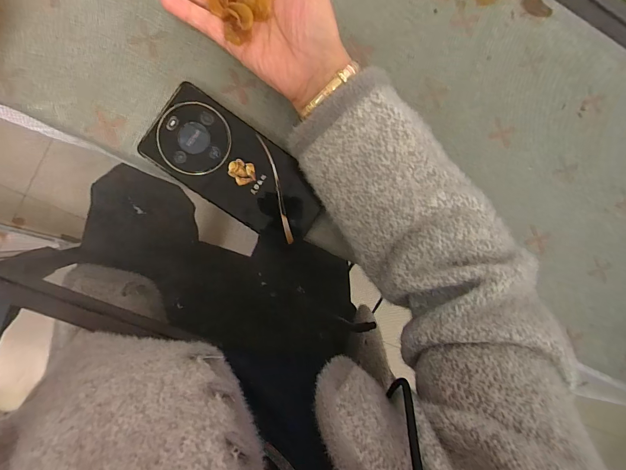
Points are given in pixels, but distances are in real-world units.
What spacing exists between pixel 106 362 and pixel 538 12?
0.52 meters

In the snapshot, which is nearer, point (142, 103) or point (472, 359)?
point (472, 359)

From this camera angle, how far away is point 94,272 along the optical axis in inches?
19.15

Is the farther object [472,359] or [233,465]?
[472,359]

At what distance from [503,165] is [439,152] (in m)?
0.12

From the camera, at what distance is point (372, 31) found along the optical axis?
1.111 feet

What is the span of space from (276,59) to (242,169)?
0.09m

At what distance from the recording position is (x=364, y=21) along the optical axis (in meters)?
0.34

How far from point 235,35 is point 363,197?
0.16m

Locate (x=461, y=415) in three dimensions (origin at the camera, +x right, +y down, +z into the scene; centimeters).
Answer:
(9.4, 11.5, 21.9)

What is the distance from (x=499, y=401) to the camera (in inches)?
8.70

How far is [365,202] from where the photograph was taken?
0.931 ft

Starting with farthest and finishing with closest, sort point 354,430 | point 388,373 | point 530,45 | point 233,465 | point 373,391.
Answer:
1. point 388,373
2. point 530,45
3. point 373,391
4. point 354,430
5. point 233,465

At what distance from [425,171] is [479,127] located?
0.14 m

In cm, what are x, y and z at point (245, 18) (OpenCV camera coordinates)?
(-5.3, -16.9, 26.8)

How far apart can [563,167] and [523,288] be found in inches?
7.75

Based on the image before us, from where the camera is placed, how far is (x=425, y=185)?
10.87 inches

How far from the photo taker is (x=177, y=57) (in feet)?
1.01

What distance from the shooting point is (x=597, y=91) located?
374mm

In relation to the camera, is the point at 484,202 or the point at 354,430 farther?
the point at 484,202

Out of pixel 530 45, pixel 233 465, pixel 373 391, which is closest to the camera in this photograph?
pixel 233 465

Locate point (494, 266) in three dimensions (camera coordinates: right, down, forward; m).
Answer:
(0.137, 0.024, 0.259)

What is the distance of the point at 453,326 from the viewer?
256 mm
